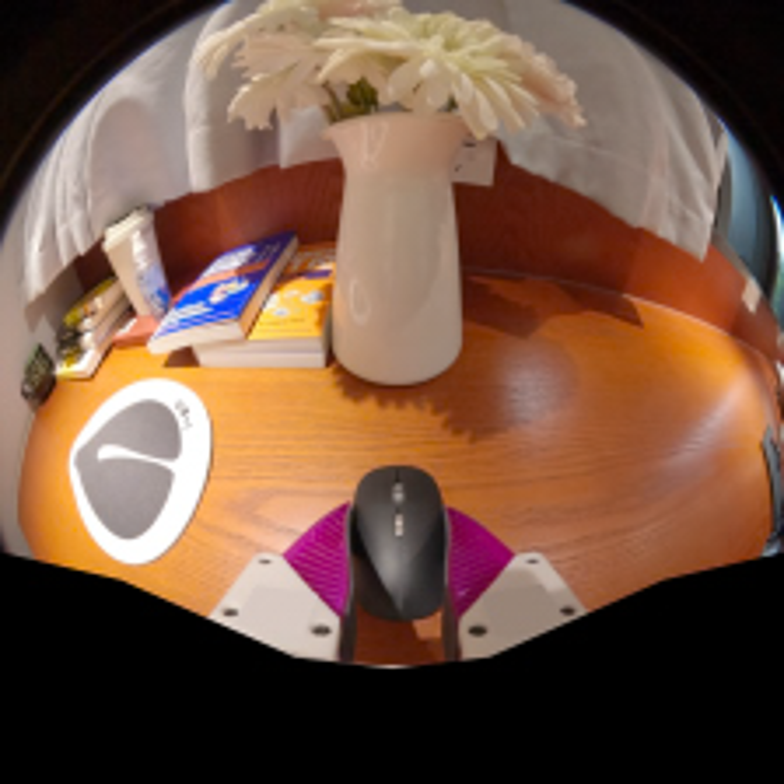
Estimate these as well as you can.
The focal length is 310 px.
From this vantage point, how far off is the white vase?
~22.5cm

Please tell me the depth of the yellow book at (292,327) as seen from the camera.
~27.6cm

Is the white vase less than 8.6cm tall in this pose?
No

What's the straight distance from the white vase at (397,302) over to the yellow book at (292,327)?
~11.1cm

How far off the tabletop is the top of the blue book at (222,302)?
~6.3cm

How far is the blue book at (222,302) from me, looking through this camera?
~27.5cm

